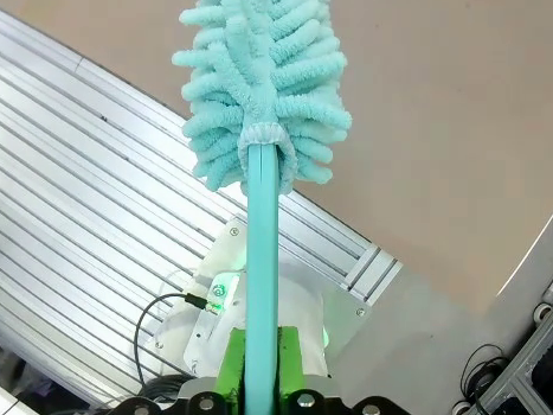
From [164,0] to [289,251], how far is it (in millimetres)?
349

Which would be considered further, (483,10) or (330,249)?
(330,249)

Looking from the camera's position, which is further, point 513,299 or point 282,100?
point 513,299

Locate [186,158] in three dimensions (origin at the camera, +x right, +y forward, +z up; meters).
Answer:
(-0.116, 0.546, 0.065)

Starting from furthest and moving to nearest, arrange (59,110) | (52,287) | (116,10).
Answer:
(52,287) → (59,110) → (116,10)

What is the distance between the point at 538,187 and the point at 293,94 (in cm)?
40.1

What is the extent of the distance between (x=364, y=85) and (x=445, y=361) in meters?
1.342

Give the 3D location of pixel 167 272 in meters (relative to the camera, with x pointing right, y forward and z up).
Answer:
(-0.150, 0.574, -0.089)

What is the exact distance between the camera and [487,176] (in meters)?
0.415

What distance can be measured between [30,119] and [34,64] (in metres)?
0.079

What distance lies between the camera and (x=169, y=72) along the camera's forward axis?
39.2 cm

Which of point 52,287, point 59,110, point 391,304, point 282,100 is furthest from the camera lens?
point 391,304

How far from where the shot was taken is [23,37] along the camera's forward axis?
0.504 meters

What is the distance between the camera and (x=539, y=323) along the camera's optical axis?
1371 millimetres

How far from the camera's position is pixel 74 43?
15.05 inches

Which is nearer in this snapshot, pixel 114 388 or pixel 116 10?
pixel 116 10

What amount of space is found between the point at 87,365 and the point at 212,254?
0.292 metres

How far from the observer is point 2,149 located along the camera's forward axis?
0.534m

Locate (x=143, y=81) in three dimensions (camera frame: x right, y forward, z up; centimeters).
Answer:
(-12.8, 39.2, 12.5)

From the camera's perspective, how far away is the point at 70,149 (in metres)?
0.539

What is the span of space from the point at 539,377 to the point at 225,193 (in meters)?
1.390

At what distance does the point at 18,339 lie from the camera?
0.596 meters

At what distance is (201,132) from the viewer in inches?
5.64
